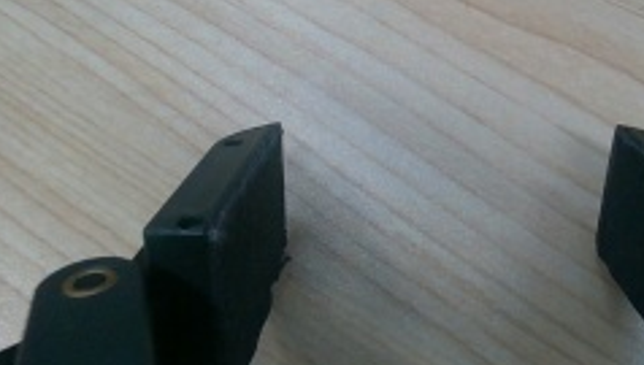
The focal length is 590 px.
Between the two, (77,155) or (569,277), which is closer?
(569,277)

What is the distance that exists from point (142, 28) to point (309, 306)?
75 mm

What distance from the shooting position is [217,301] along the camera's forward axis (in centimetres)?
6.7

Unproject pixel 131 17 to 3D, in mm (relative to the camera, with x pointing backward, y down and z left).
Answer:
(-137, -38, 43)

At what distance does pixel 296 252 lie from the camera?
0.108m

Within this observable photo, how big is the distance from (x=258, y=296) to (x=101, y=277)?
0.82 inches

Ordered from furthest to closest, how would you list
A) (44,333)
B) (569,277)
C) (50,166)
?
1. (50,166)
2. (569,277)
3. (44,333)

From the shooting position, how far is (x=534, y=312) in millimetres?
98

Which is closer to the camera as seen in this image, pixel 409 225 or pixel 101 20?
pixel 409 225

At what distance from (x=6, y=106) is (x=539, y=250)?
11.1 centimetres

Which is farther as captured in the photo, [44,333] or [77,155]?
[77,155]

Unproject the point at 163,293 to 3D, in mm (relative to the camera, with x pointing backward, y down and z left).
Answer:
(-68, 12, 17)

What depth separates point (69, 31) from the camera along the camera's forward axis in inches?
5.39

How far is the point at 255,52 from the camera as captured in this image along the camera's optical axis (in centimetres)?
12.9

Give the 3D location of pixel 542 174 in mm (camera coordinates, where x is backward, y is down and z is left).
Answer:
(-109, -2, -42)

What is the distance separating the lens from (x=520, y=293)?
100 millimetres

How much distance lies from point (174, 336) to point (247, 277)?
1.1cm

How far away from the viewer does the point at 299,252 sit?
10.8 cm

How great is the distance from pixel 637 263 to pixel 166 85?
0.096 meters

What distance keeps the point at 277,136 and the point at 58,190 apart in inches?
2.07

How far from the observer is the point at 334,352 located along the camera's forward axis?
9.9cm

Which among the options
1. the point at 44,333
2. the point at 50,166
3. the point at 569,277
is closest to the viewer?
the point at 44,333

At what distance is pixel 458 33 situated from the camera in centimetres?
12.6
